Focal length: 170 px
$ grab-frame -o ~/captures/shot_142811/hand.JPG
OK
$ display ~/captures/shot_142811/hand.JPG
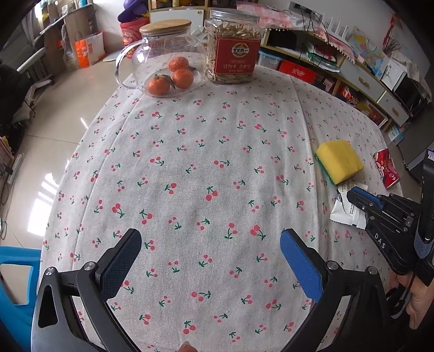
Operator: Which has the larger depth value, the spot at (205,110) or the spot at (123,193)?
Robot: the spot at (205,110)
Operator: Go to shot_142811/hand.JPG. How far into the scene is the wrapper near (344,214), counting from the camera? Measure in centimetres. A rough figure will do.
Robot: 17 centimetres
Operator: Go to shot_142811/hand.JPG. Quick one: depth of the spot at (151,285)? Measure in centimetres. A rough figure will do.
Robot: 13 centimetres
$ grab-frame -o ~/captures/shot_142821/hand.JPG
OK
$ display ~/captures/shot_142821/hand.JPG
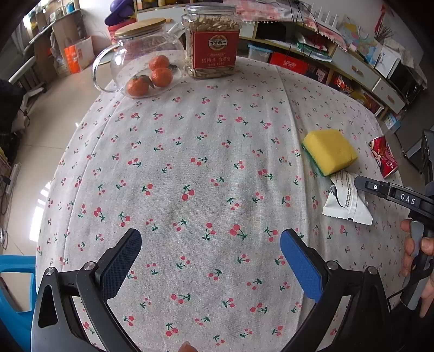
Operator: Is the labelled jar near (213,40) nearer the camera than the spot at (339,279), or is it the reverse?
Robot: the spot at (339,279)
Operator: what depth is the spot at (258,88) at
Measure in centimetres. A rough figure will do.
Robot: 26 centimetres
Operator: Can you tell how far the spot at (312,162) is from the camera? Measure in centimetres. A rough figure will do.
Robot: 20 centimetres
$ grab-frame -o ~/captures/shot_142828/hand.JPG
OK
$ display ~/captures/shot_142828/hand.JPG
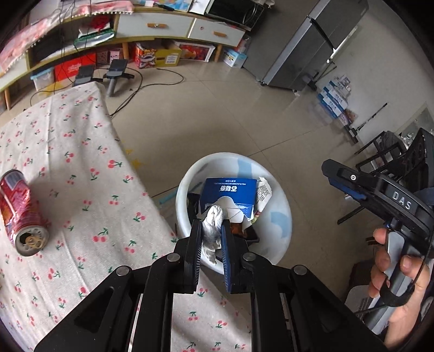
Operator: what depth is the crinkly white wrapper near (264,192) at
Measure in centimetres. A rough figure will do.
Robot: 26 centimetres
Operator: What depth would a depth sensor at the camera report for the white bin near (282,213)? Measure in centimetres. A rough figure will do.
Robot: 27 centimetres
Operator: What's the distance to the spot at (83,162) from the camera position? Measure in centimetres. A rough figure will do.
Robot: 16 centimetres
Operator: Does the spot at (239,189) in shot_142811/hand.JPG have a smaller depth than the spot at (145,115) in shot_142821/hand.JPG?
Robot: yes
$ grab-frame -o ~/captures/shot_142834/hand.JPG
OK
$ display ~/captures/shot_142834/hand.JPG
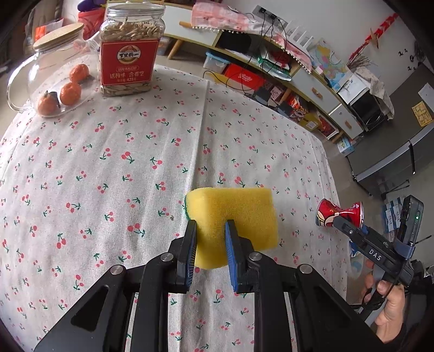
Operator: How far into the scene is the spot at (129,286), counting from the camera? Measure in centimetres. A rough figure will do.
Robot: 6 centimetres
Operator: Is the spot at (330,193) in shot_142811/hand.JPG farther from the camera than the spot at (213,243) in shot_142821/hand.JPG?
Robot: yes
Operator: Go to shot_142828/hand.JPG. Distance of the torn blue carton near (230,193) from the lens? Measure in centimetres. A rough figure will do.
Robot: 26 centimetres
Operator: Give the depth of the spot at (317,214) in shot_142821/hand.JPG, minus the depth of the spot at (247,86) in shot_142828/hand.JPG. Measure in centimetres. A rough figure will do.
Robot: -100 centimetres
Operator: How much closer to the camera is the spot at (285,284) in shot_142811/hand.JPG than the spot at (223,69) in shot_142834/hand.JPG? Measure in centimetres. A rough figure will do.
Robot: 80 centimetres
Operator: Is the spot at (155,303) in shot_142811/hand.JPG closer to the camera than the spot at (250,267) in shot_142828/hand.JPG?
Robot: no
